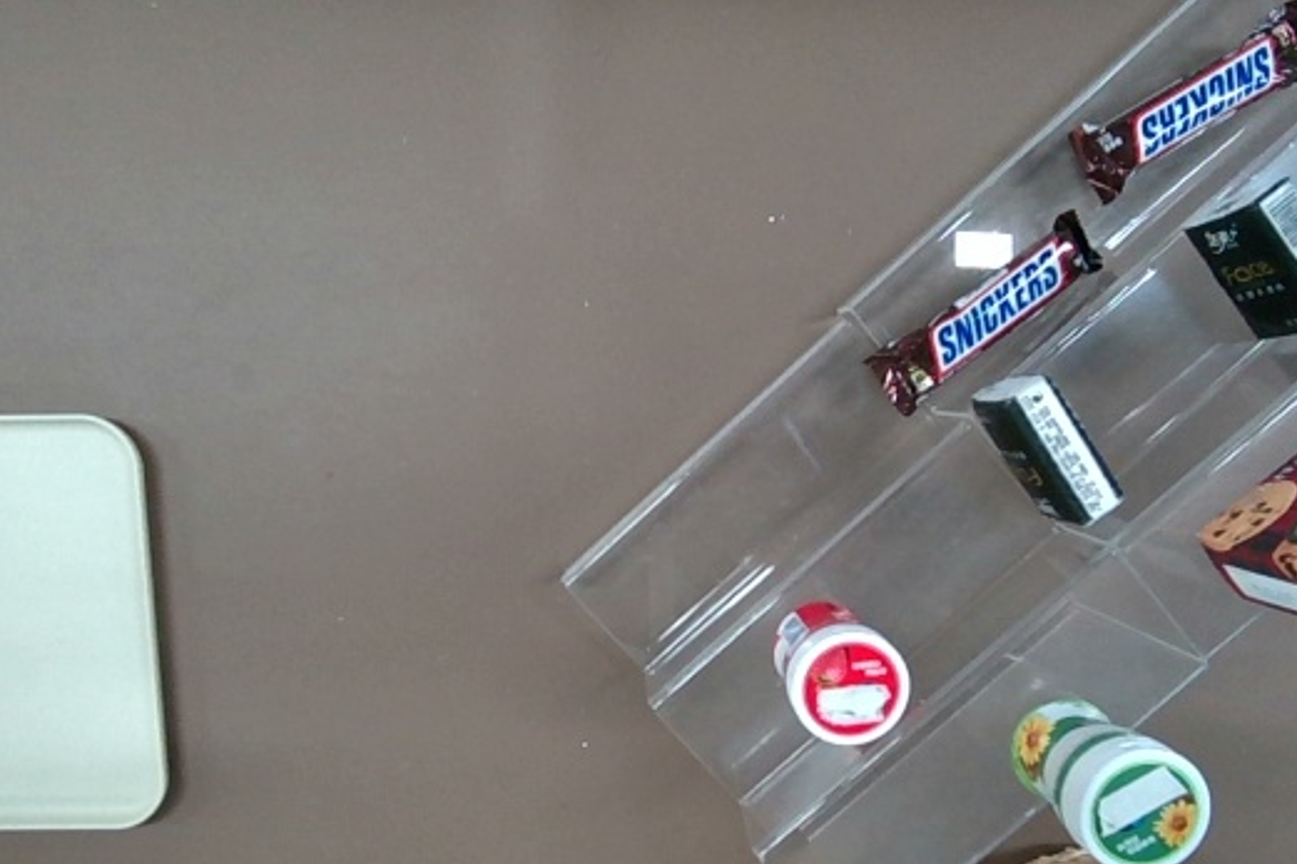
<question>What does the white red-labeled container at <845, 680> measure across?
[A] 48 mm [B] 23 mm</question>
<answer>[A] 48 mm</answer>
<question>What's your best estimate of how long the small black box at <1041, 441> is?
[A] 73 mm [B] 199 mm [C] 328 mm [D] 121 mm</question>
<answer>[A] 73 mm</answer>
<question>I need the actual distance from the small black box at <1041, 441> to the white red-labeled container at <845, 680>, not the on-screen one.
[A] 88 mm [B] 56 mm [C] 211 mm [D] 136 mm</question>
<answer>[D] 136 mm</answer>
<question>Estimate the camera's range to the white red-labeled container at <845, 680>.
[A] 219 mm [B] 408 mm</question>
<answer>[B] 408 mm</answer>
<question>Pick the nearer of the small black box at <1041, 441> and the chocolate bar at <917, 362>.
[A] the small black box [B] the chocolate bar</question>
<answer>[A] the small black box</answer>
